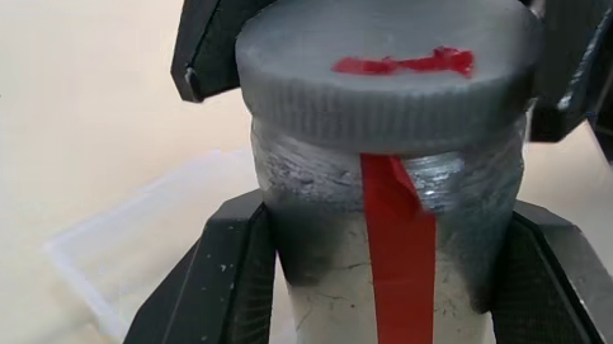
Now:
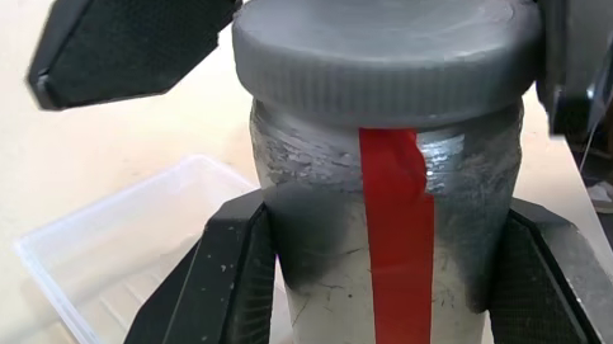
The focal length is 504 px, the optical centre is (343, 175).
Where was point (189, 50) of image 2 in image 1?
moved
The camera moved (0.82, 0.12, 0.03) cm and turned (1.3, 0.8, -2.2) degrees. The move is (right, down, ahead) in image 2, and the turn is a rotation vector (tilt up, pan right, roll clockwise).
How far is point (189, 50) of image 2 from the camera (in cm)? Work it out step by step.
Same point in image 1: it moved, so can't triangulate
Estimated depth ~ 10.1 cm
